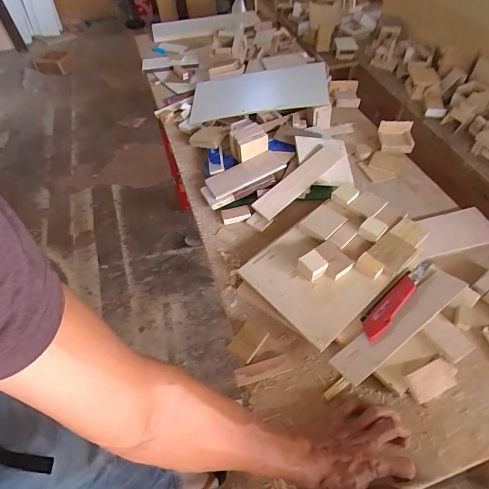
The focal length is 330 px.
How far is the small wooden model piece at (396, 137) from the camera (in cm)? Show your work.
Opposite edges: (378, 138), (413, 138)
Real size across the line of sight ≈ 8.5 cm
Apparent size = 413 − 378 = 35 px
Distance from the camera = focal length × real size / apparent size = 330 × 8.5 / 35 = 80.1 cm
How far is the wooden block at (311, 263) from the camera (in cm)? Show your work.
Opposite edges: (302, 256), (321, 276)
Real size across the line of sight ≈ 4.8 cm
Apparent size = √((321 − 302)² + (276 − 256)²) = 28 px
Distance from the camera = focal length × real size / apparent size = 330 × 4.8 / 28 = 56.6 cm
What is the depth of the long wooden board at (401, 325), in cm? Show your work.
Opposite edges: (341, 375), (455, 277)
Real size across the line of sight ≈ 23.5 cm
Apparent size = √((455 − 341)² + (375 − 277)²) = 150 px
Distance from the camera = focal length × real size / apparent size = 330 × 23.5 / 150 = 51.7 cm
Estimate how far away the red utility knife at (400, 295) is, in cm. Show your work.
Opposite edges: (431, 261), (364, 333)
Real size across the line of sight ≈ 16.0 cm
Apparent size = √((431 − 364)² + (333 − 261)²) = 98 px
Distance from the camera = focal length × real size / apparent size = 330 × 16.0 / 98 = 53.9 cm
